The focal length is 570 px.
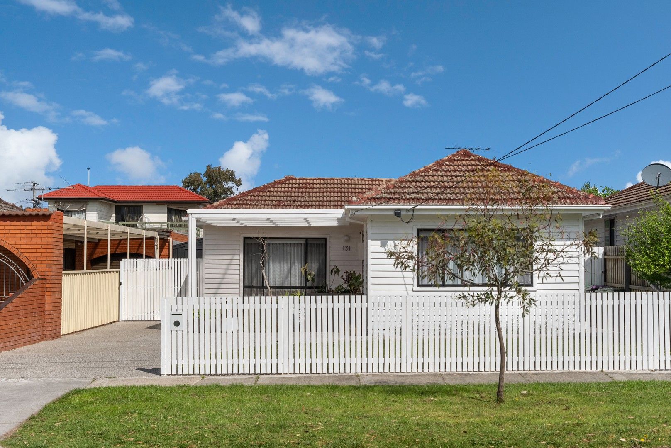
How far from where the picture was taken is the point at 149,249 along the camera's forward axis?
2166 cm

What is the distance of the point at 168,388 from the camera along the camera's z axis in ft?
26.6

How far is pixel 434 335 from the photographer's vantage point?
1027cm

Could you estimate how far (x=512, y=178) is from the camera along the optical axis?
1156 cm

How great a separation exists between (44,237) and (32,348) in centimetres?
251

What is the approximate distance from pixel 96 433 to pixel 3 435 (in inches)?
40.1

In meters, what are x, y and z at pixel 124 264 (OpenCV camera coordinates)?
(-6.37, 1.21, 17.17)

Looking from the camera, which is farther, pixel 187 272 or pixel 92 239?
pixel 92 239

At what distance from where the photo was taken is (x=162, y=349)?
893cm

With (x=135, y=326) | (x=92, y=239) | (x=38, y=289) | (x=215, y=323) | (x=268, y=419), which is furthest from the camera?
(x=92, y=239)

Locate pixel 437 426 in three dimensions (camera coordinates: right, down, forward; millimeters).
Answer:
(1104, 2192, 6160)

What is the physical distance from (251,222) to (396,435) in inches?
367

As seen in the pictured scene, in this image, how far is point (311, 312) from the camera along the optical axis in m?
9.06

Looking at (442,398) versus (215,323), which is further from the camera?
(215,323)

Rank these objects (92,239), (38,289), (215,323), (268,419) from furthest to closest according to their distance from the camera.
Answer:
1. (92,239)
2. (38,289)
3. (215,323)
4. (268,419)

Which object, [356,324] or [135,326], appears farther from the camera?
[135,326]

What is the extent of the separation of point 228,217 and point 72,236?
7.75m

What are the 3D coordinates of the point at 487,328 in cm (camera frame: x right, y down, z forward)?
(289, 198, 1083)

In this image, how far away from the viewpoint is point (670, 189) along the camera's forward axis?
16.6 m

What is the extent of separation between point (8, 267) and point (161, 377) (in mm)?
9063

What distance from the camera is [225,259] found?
16.3 m

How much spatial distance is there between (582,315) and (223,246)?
10.2 meters

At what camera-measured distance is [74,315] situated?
1437cm
